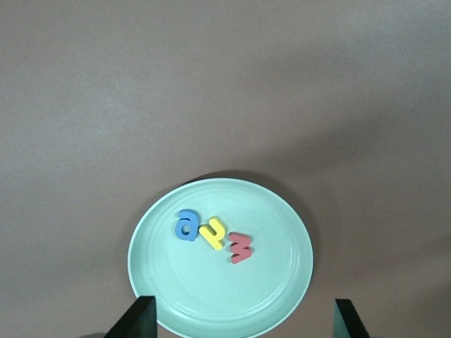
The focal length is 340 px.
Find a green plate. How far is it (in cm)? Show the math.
Position in the image: (216, 300)
Endpoints: (128, 260), (312, 260)
Size in the image = 312 - 128 = 184 px
Actual size ≈ 19.7 cm
Distance = focal length × actual size / size in the image = 340 × 19.7 / 184 = 36.4 cm
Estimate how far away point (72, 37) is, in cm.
31.6
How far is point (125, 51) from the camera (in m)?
0.323
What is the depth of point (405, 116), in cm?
36.8
